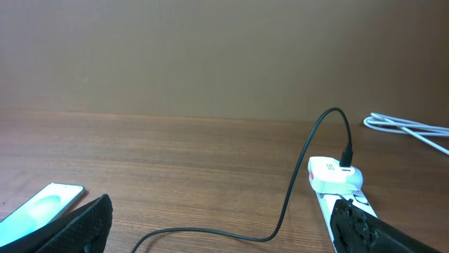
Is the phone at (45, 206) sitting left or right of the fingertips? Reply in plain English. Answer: For alignment with the phone at (45, 206), the direction of travel is left.
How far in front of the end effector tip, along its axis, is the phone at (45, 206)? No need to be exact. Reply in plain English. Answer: The along-axis distance from the fingertips to the phone at (45, 206) works out to 18 cm.
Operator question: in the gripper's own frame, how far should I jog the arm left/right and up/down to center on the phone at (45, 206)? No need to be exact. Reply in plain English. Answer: The alignment correction needed for the phone at (45, 206) in the tool frame is 26 cm left and 18 cm down.
